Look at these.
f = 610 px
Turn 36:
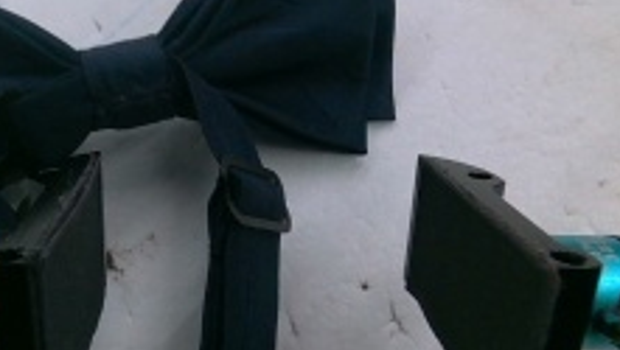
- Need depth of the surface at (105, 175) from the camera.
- About 13.0 cm.
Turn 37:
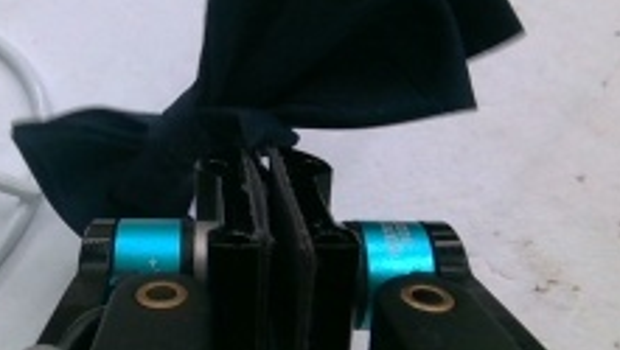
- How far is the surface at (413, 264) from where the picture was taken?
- I'd estimate 8.6 cm.
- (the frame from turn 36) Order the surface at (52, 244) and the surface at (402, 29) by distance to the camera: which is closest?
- The surface at (52, 244) is closer.
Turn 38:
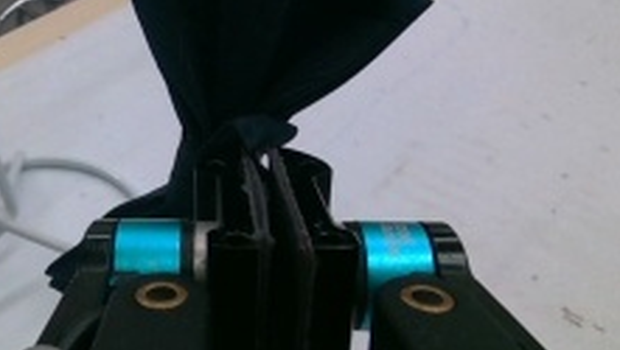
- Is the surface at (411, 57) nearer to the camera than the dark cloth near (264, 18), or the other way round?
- Looks like the dark cloth near (264, 18).
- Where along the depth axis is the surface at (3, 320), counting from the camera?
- I'd say 24.9 cm.
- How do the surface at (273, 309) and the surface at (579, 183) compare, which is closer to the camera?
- The nearer one is the surface at (273, 309).
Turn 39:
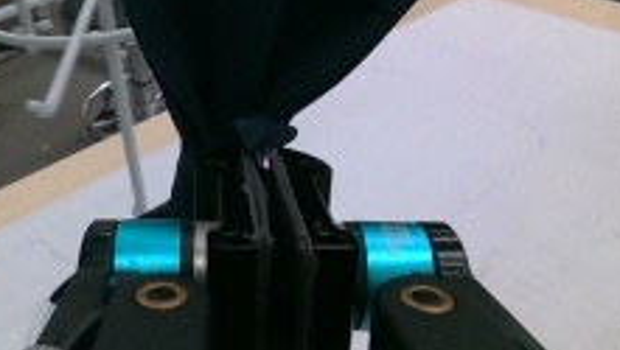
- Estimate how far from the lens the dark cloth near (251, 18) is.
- The depth is 10.0 cm.
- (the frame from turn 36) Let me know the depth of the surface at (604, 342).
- Close to 8.3 cm.
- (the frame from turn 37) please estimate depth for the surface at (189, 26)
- Depth: 22.4 cm.
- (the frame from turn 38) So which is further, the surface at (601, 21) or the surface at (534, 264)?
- The surface at (601, 21), it's more distant.
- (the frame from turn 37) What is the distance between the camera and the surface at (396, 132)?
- The surface at (396, 132) sits about 20.8 cm away.
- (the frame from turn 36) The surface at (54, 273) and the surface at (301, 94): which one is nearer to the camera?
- That would be the surface at (54, 273).
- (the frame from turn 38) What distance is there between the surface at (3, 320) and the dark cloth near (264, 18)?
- The distance is about 21.7 cm.
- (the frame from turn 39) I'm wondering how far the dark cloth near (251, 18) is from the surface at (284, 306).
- My estimate is 4.7 cm.
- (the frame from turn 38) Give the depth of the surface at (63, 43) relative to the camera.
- Around 39.8 cm.
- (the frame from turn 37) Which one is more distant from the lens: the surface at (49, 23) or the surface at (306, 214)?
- The more distant is the surface at (49, 23).
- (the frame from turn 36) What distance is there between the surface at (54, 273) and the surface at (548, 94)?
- It's about 12.6 cm.
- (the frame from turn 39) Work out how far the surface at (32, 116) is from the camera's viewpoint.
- The depth is 171.8 cm.
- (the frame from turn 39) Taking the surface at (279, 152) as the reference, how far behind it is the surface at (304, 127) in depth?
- About 39.2 cm further away.
